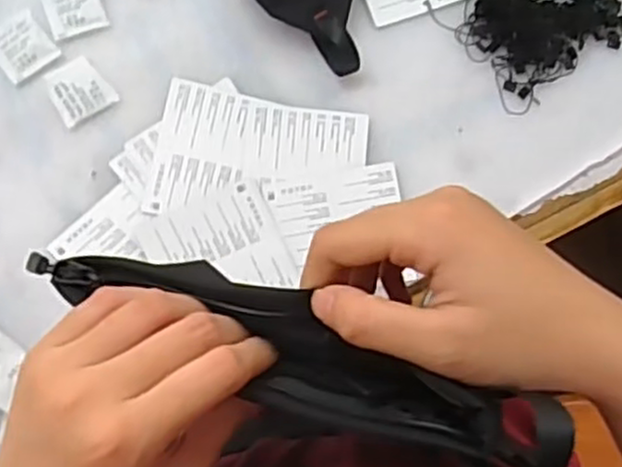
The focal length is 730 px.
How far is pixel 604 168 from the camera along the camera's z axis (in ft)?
1.852

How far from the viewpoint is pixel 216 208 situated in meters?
0.540

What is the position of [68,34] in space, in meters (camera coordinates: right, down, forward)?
(-0.175, -0.144, 0.553)

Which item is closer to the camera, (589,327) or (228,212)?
(589,327)

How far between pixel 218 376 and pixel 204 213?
29.3cm

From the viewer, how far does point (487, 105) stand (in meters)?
0.560

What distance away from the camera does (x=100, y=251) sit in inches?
21.11

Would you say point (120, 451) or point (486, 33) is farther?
point (486, 33)

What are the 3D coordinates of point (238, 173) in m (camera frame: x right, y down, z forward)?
(-0.052, -0.043, 0.544)

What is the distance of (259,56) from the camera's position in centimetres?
55.5

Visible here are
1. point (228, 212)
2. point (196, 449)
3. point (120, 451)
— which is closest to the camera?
point (120, 451)

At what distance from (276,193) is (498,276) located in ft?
1.003

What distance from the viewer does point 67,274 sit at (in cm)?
31.3

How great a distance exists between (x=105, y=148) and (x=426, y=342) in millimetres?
365

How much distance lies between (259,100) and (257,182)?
62 millimetres

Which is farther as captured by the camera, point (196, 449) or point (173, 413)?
point (196, 449)

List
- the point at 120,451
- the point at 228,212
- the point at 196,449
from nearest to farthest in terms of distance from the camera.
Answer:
the point at 120,451
the point at 196,449
the point at 228,212

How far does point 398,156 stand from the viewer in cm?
54.9

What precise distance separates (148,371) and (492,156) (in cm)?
37.4

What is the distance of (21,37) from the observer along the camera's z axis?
549 millimetres

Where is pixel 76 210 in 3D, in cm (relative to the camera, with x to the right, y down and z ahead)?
(-16.6, -1.6, 54.0)

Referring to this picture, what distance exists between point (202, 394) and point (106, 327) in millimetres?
45

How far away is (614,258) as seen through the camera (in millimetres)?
889
